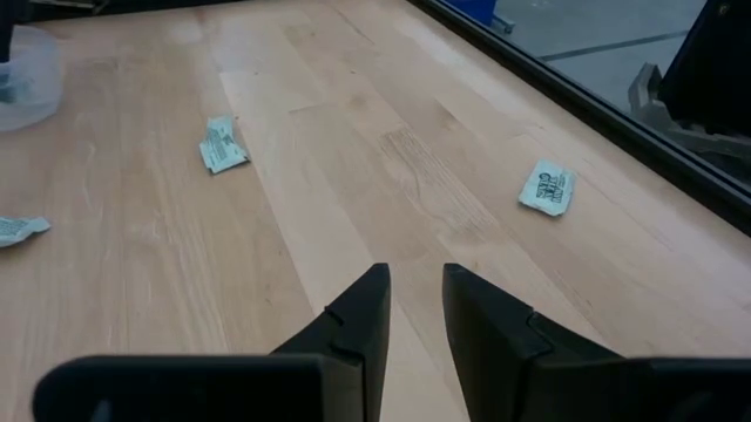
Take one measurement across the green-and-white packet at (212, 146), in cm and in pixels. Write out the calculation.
Physical size ≈ 2.7 cm
Opposite edges: (201, 151), (233, 138)
Apparent size = √((233 - 201)² + (151 - 138)²) = 35 px
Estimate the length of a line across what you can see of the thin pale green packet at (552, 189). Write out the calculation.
Physical size ≈ 3.3 cm
Opposite edges: (528, 179), (570, 197)
Apparent size = √((570 - 528)² + (197 - 179)²) = 46 px
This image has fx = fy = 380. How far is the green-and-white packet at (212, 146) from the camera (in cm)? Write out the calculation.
Depth = focal length · physical size / apparent size = 380 · 2.7 / 35 = 29.3 cm
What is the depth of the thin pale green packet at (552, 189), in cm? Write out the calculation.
Depth = focal length · physical size / apparent size = 380 · 3.3 / 46 = 27.3 cm
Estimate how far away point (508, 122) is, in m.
0.356
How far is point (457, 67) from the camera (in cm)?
42.9
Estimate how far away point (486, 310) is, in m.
0.074
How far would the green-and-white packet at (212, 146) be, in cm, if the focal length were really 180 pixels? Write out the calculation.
Depth = focal length · physical size / apparent size = 180 · 2.7 / 35 = 13.9 cm
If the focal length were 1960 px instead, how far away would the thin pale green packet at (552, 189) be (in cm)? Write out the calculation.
Depth = focal length · physical size / apparent size = 1960 · 3.3 / 46 = 140.6 cm
